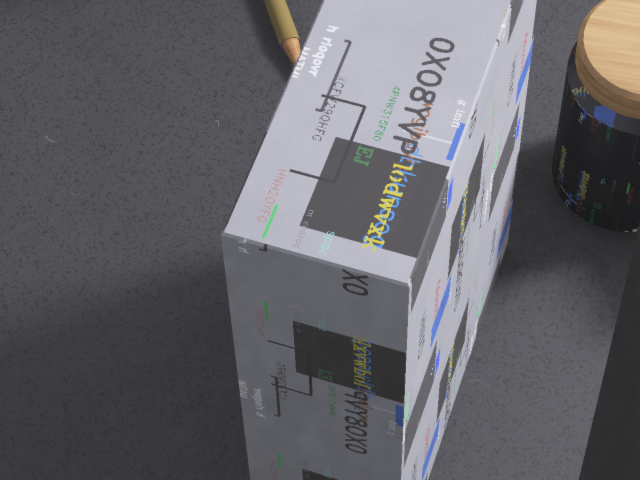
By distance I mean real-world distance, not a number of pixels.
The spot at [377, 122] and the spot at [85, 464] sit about 0.244 m from each other.
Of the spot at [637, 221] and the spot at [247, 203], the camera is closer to the spot at [247, 203].
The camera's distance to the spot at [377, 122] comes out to 0.551 m.
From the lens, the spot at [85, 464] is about 0.729 m away.
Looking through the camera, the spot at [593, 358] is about 0.750 m away.
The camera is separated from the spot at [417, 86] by 0.558 m.
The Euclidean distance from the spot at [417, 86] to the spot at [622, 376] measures 0.124 m.
